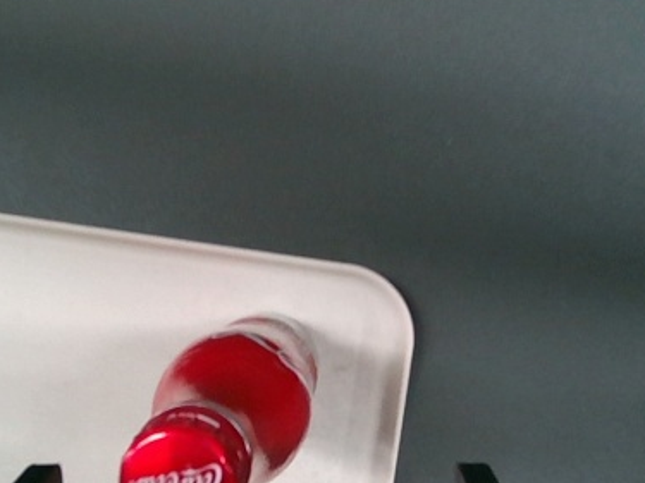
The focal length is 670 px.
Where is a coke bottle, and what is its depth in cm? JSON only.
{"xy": [226, 428], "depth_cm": 18.8}
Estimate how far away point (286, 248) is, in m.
0.33
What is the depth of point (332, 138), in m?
0.33
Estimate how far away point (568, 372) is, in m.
0.32
